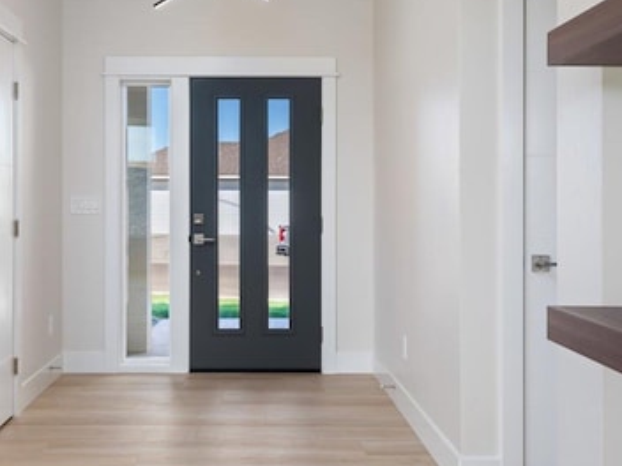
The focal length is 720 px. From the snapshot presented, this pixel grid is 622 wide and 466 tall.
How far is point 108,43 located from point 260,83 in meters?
1.09

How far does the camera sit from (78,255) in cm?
485

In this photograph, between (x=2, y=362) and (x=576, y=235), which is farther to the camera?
(x=2, y=362)

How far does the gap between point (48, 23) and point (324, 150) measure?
2.03 metres

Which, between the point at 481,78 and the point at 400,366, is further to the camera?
the point at 400,366

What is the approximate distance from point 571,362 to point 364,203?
341cm

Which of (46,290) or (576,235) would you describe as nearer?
(576,235)

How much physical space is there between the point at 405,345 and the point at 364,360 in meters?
1.06

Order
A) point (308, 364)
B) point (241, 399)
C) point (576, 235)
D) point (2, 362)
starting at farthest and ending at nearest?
point (308, 364) → point (241, 399) → point (2, 362) → point (576, 235)

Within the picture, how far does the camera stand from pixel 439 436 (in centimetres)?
332

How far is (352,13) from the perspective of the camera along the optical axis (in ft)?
16.4

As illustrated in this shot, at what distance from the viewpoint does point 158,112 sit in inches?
197

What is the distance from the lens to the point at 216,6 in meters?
4.87

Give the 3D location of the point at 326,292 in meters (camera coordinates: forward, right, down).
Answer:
(5.06, 0.10, 0.41)

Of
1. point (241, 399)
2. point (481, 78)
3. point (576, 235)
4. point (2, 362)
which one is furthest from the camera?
point (241, 399)

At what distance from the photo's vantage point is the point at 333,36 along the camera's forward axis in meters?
4.98

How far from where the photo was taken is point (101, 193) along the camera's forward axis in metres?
4.85

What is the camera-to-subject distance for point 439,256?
3323 millimetres

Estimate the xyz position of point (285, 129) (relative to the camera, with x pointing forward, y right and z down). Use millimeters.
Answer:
(5018, -183, -728)

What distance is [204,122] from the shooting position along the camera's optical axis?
16.2 ft

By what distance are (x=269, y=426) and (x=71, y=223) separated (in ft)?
6.78

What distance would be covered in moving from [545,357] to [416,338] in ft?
2.87

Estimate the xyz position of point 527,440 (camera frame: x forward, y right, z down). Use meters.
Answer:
(3.05, 0.87, 0.83)
